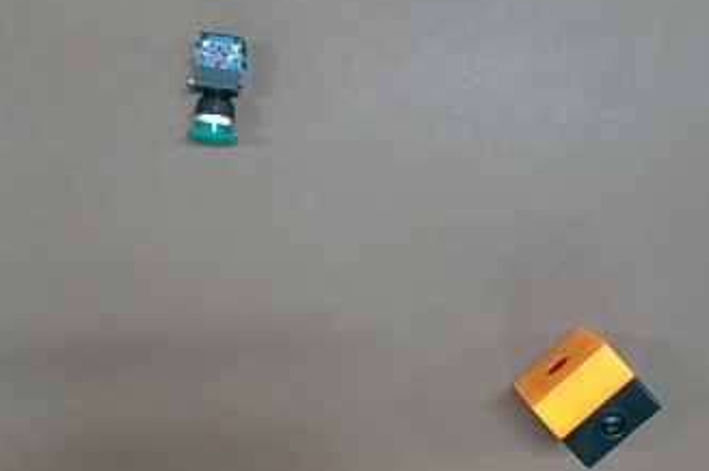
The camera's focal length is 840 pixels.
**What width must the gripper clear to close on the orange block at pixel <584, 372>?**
7.2 centimeters

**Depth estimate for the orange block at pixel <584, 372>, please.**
60.7 centimeters

